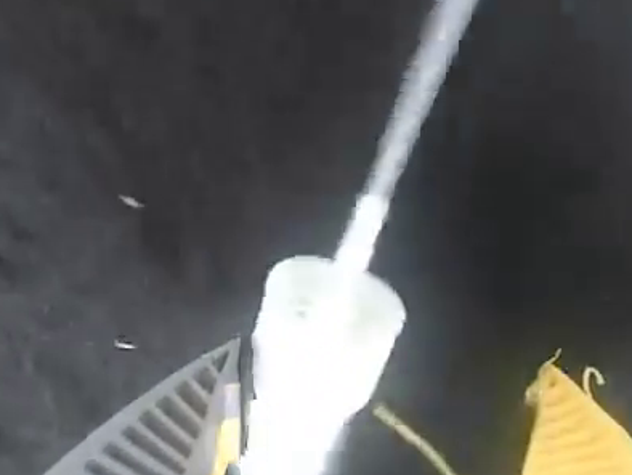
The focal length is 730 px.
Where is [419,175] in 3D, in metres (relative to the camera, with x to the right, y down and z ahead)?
(0.019, -0.011, 0.130)

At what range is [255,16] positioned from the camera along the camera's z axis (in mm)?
121

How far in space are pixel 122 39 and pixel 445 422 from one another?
0.314ft

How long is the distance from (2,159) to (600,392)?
0.122m

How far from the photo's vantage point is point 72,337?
0.143 m

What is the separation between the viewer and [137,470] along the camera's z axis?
9.7 cm

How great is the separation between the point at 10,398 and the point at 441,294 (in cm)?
9.0

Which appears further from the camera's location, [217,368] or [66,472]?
[217,368]

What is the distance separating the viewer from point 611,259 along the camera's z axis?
135 millimetres

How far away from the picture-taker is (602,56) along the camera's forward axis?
0.123 metres

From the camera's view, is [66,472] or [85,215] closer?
[66,472]

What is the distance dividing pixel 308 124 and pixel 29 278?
0.200ft

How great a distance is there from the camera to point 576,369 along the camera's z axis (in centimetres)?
14.4

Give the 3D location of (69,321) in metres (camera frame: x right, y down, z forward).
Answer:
(-0.048, 0.016, 0.142)

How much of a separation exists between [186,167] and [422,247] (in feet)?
0.149

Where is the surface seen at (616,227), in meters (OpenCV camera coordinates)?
(0.055, -0.002, 0.133)

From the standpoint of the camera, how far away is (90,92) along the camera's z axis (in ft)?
0.414

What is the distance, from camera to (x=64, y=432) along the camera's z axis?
151 mm

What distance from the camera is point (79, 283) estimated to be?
0.456 ft

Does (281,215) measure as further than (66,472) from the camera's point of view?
Yes

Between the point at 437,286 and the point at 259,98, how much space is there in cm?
4.8
